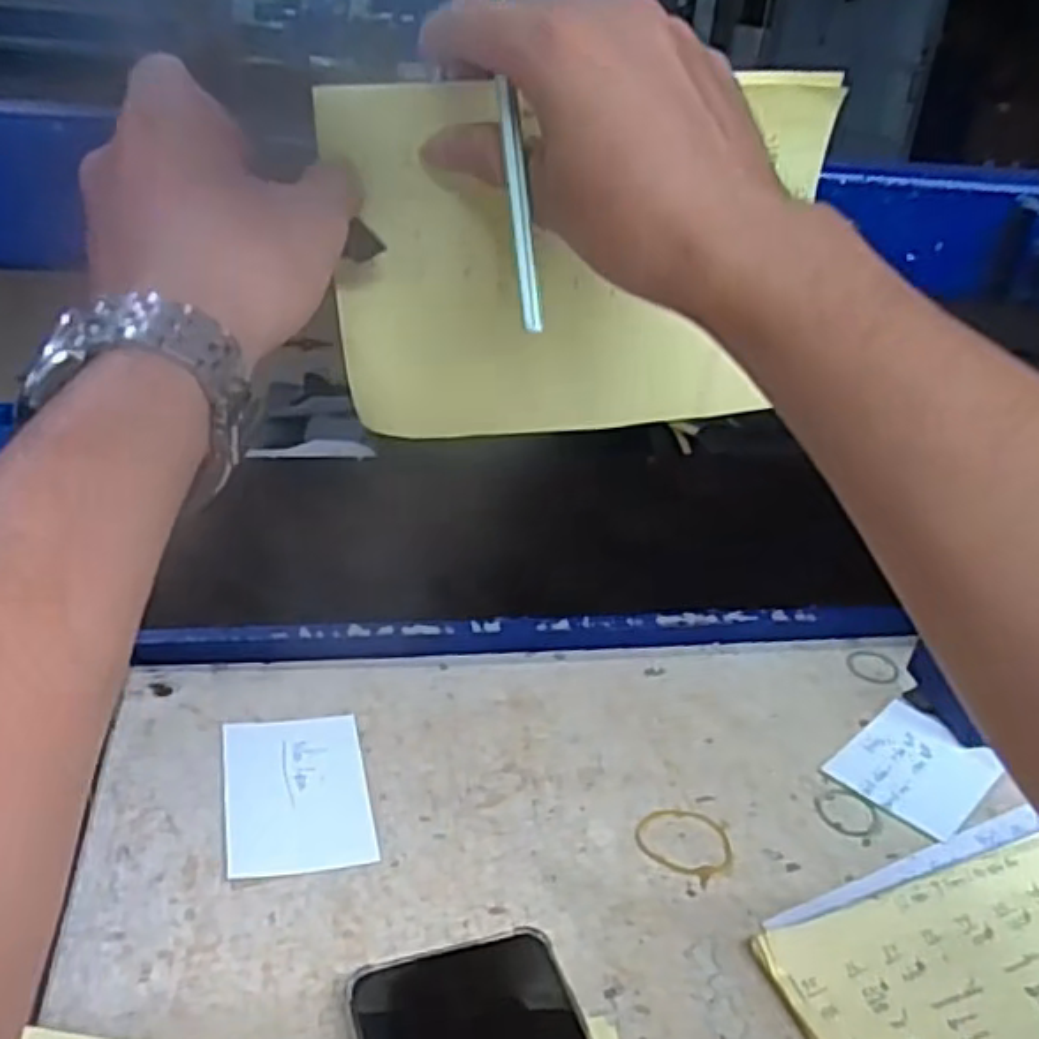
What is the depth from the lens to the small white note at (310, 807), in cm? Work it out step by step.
Opposite edges: (302, 719), (302, 874)
Physical size across the view: about 7.1 cm
Size in pixels = 874 - 719 = 155 px
Focal length: about 990 px
Distance from the camera = focal length * physical size / size in pixels = 990 * 7.1 / 155 = 45.3 cm
